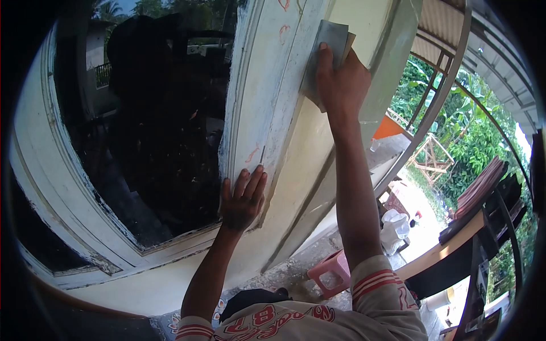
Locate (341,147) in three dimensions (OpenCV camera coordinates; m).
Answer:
(0.097, -0.039, 0.253)

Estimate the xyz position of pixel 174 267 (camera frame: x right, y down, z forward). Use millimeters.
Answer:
(-325, 296, 422)

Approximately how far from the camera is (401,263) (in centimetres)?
170.0

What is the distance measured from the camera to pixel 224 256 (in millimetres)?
368

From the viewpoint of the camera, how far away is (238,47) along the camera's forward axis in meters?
0.180

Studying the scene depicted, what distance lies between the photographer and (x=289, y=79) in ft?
0.829

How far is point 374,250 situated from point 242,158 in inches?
12.02

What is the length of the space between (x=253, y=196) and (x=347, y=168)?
8.01 inches

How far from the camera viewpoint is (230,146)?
29.3cm

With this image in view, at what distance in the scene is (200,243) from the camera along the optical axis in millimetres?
442

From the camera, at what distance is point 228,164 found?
321 mm

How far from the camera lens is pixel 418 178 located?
4.285m

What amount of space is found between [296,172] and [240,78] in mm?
304

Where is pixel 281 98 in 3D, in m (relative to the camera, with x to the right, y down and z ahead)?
(0.007, -0.124, 0.274)

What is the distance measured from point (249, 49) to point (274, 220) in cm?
55.4

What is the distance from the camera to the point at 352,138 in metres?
0.237

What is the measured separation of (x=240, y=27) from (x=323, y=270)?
1.689 metres
